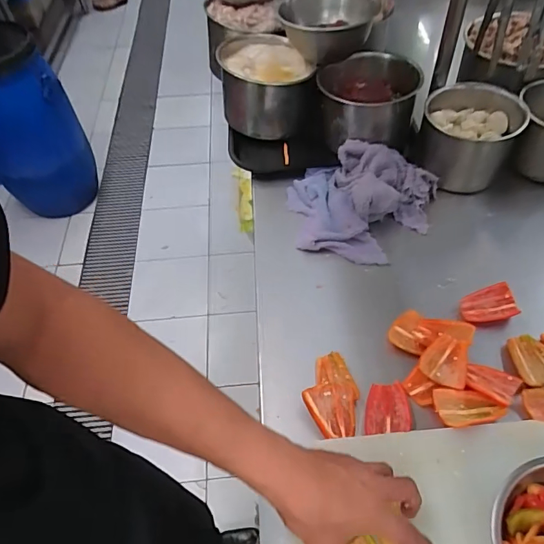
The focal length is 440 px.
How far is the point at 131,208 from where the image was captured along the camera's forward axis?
2206mm

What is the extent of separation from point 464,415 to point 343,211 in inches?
14.31

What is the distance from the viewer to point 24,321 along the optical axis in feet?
1.01

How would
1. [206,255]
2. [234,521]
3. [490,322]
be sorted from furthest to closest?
[206,255]
[234,521]
[490,322]

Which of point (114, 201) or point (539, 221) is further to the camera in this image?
point (114, 201)

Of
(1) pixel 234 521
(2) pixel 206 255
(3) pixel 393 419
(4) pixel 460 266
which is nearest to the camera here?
(3) pixel 393 419

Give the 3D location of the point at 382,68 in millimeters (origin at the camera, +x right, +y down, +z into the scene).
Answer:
(200, -357, 821)

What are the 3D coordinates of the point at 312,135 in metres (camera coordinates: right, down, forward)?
(0.076, -0.246, 0.842)

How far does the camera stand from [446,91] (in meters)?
0.75

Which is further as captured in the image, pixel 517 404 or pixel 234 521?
pixel 234 521

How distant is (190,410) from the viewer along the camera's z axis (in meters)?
0.34

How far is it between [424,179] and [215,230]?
1.51m

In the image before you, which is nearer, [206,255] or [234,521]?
[234,521]

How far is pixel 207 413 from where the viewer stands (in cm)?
34.7

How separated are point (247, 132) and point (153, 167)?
161.8 cm

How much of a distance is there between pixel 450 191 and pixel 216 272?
1.23 m

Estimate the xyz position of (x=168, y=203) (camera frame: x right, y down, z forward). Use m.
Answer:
(-0.489, -0.312, 2.196)

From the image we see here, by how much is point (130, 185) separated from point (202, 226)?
1.571ft

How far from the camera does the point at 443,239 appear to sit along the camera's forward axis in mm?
688

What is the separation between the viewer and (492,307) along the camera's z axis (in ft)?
1.94

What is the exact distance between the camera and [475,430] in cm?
46.5

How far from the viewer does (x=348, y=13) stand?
0.80 meters

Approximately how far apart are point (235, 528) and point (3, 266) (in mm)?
1151
